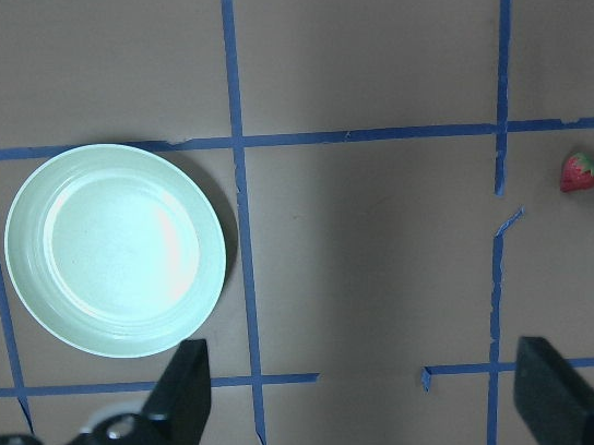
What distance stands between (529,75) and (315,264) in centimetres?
25.6

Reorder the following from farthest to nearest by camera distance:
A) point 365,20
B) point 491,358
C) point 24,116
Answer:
1. point 491,358
2. point 24,116
3. point 365,20

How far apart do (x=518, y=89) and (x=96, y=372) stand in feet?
1.58

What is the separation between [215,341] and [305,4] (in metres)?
0.32

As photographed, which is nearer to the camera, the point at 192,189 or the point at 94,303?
the point at 192,189

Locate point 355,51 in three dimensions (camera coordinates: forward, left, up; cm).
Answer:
(44.2, -5.1, 14.8)

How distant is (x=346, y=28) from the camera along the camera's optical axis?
43.8cm

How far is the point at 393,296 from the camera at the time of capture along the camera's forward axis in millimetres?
488

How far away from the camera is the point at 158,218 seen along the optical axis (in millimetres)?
476

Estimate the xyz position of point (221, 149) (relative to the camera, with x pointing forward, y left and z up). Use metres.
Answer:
(0.465, 0.068, 0.065)

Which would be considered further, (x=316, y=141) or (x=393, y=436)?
(x=393, y=436)

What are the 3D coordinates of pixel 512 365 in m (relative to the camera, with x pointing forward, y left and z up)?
(0.500, -0.216, -0.144)

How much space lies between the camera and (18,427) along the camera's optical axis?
0.53 meters

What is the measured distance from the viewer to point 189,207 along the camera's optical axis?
46.7 cm

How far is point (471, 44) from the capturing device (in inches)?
17.19

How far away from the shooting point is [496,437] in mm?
517

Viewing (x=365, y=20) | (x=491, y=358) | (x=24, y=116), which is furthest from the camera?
(x=491, y=358)

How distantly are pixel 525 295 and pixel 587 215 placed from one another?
0.10m

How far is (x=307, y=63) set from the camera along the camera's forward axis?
1.463ft

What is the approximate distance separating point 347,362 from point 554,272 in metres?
0.22

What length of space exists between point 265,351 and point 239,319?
0.04 m

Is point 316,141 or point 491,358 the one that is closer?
point 316,141

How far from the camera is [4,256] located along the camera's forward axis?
1.618 ft
